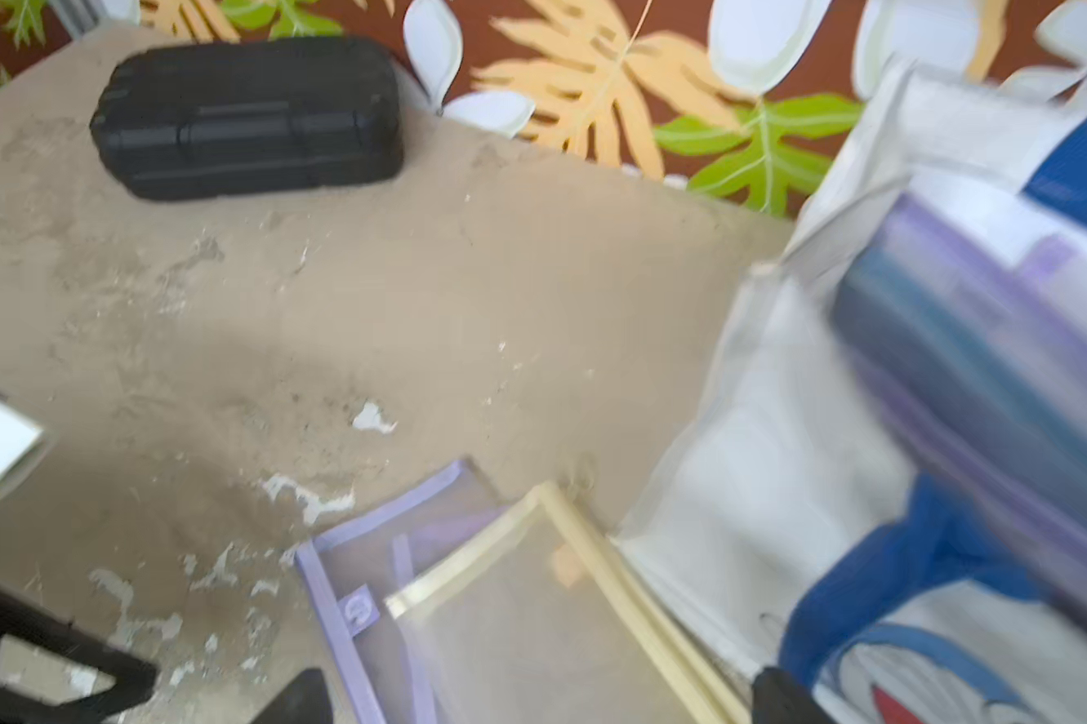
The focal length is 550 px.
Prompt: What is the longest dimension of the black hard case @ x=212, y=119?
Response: 25 centimetres, roughly.

